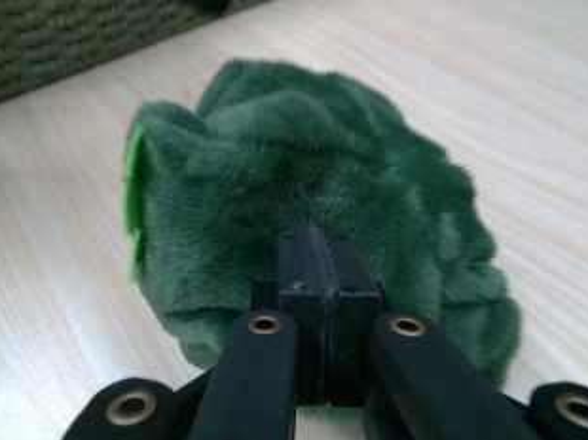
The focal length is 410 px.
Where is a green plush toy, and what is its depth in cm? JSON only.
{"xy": [294, 150], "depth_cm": 10.2}
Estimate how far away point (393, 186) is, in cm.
10.5
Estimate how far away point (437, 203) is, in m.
0.11
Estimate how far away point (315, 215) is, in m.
0.10
